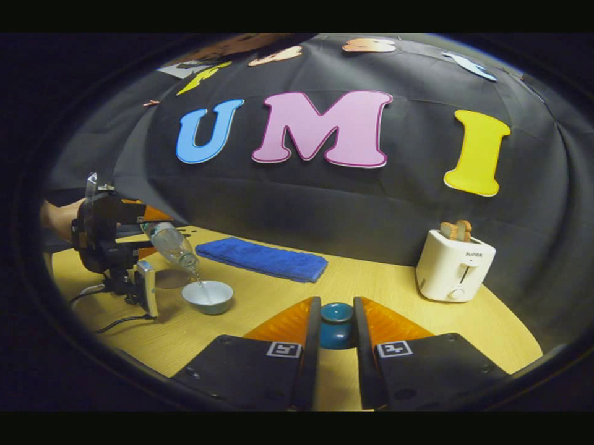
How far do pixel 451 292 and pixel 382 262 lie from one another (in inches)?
10.16

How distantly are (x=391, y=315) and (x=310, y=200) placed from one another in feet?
1.46

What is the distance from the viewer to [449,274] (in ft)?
0.85

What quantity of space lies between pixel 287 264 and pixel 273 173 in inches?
11.48

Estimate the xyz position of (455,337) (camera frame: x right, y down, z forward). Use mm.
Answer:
(70, 61, 44)

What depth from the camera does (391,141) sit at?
384 mm

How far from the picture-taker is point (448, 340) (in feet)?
0.14

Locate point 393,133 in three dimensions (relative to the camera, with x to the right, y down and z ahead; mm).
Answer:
(226, -266, 375)

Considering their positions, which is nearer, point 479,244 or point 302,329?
point 302,329

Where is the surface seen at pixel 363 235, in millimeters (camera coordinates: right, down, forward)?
(184, 41, 500)

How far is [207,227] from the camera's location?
0.72 metres

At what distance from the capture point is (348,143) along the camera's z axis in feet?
1.39

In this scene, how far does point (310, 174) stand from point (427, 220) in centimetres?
35.0

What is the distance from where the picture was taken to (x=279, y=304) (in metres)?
0.30

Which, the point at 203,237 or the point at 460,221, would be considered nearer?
the point at 460,221

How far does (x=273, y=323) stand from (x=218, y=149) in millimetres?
654

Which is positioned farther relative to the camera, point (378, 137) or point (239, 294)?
point (378, 137)

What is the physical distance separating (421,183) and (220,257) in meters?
0.57

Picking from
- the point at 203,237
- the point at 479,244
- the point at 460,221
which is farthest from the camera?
the point at 203,237

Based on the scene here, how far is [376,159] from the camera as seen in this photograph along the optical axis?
41.4 cm

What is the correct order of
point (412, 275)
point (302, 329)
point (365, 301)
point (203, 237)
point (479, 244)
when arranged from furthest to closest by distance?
point (203, 237)
point (412, 275)
point (479, 244)
point (365, 301)
point (302, 329)

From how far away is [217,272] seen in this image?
0.40 m

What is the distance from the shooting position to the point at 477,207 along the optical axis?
338 mm
